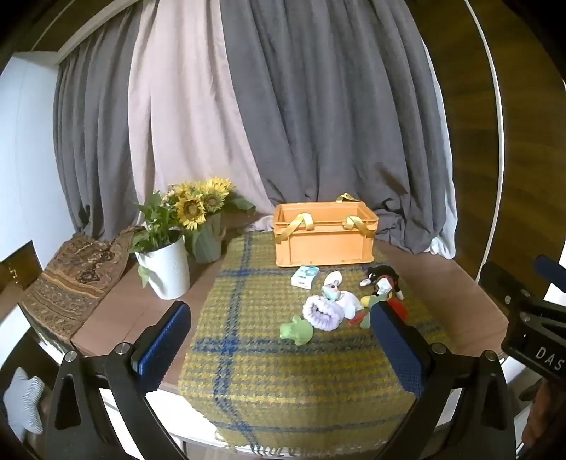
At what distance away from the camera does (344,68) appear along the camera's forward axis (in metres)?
0.546

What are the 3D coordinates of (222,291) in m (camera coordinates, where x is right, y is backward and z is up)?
(-0.147, -0.529, -0.128)

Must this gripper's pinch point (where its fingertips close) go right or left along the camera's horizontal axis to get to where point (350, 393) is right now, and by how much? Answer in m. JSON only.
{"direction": "right", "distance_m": 0.106}

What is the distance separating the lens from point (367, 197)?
745 millimetres

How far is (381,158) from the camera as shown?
600 millimetres

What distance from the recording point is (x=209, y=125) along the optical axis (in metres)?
0.641

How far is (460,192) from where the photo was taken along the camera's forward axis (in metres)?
0.498

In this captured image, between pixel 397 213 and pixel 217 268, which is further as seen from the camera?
pixel 397 213

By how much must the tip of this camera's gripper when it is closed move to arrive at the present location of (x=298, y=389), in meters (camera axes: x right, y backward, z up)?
(0.028, -0.148, -0.196)

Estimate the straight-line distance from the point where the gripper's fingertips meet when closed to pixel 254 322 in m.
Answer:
0.329

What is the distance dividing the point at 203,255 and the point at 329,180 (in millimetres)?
480

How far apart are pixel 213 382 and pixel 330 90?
2.581ft

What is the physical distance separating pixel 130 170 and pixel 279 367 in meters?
0.909

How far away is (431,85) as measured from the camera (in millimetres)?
423

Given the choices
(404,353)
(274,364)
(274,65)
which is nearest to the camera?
(404,353)

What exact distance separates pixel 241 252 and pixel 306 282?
29.1cm

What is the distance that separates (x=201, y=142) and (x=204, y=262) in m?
0.416

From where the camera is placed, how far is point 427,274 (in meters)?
0.516

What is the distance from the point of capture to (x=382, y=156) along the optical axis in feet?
1.950

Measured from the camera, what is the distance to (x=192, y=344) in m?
0.370

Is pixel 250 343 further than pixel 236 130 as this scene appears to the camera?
No

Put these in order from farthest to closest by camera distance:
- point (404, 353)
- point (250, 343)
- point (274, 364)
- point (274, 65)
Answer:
point (274, 65) > point (250, 343) > point (274, 364) > point (404, 353)

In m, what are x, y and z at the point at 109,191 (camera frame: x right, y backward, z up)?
(-0.725, -0.696, 0.207)

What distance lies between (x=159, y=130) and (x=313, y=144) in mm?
555

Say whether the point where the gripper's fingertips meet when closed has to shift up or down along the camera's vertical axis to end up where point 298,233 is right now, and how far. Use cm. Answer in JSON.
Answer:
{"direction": "up", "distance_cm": 5.4}

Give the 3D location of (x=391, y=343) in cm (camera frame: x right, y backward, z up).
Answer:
(5.0, -8.0, -4.6)
